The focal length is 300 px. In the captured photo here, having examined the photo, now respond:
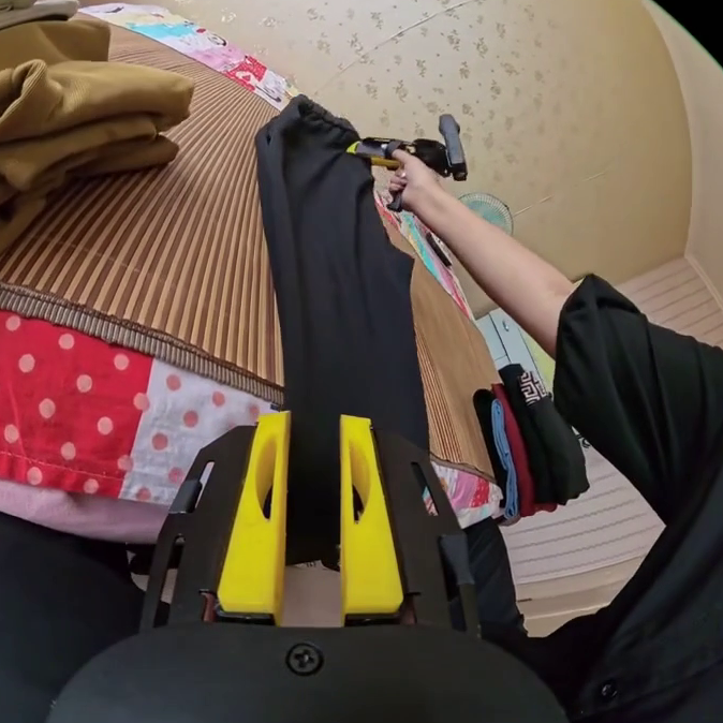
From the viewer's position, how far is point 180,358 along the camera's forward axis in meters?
0.17

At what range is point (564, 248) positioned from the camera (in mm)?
2245

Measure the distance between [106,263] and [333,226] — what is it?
0.34m

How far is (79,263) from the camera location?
132 mm

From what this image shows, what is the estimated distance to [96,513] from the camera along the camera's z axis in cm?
11.5

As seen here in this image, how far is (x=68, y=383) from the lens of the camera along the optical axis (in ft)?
0.35

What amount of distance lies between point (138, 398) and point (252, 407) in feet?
0.27

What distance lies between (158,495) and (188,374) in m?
0.08

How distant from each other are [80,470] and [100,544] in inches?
2.24

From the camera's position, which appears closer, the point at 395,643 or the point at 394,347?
the point at 395,643

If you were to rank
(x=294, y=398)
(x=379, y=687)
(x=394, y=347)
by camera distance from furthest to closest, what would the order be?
1. (x=394, y=347)
2. (x=294, y=398)
3. (x=379, y=687)

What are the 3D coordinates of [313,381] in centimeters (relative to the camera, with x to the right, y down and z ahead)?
(-4.2, 1.7, 26.5)

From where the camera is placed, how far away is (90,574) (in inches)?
3.59

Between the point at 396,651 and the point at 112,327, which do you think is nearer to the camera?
the point at 396,651

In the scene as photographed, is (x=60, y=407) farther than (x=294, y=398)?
No

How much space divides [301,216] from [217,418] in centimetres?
32.4

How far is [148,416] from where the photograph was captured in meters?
0.14

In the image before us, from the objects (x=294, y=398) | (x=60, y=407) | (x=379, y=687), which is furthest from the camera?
(x=294, y=398)

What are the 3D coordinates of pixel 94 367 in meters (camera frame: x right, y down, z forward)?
(-0.141, -0.004, 0.123)

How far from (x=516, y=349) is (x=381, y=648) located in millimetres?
2844

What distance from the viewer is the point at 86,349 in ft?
0.40

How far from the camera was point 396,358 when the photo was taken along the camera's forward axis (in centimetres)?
40.7

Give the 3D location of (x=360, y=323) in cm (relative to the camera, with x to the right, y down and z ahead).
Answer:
(0.0, -4.7, 37.8)
